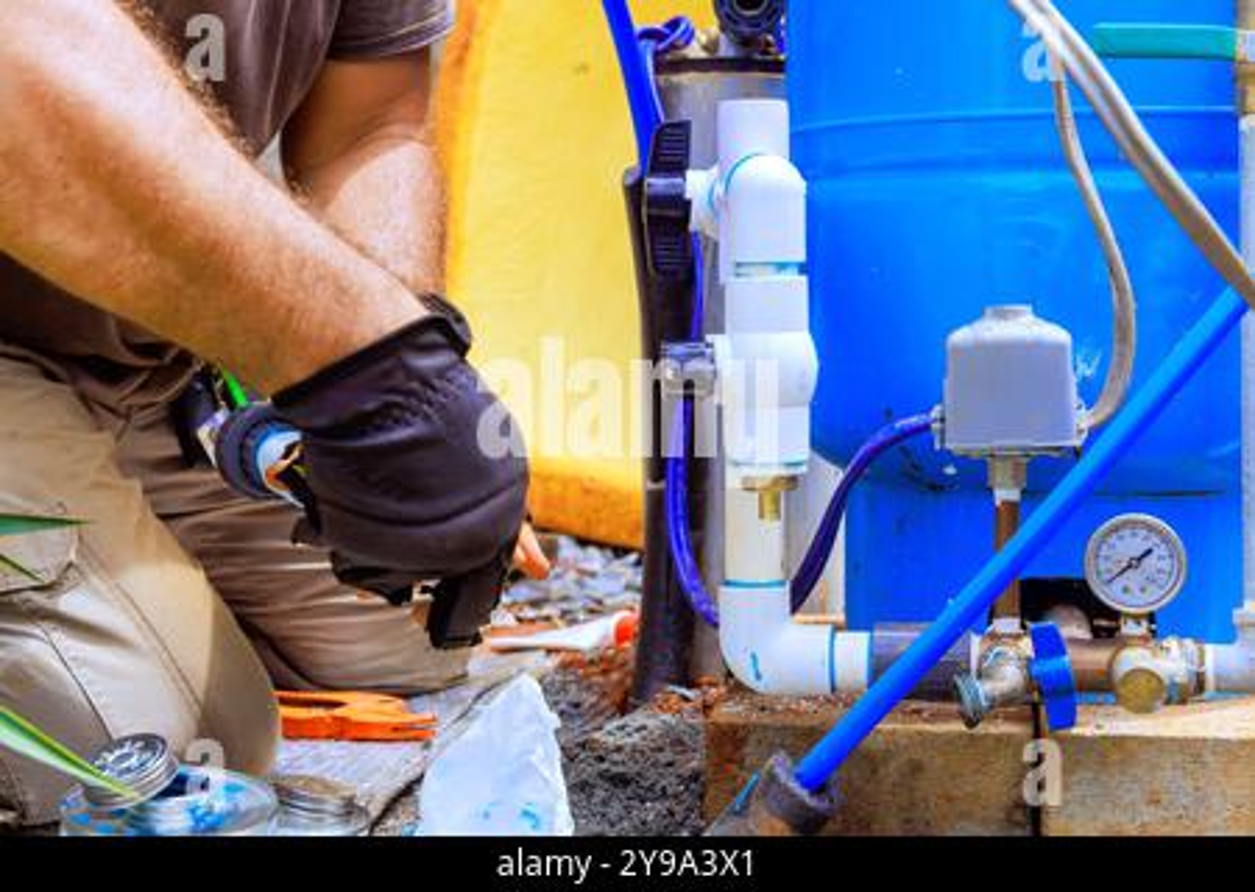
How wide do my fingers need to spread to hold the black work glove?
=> Roughly 0.11 m.
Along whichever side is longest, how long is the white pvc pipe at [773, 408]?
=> I'd say 0.33 m.
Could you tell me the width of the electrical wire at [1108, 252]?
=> It's about 0.01 m across.
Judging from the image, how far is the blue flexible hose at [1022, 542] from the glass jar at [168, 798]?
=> Straight line: 0.47 m.
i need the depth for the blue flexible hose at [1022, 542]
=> About 1.52 m.
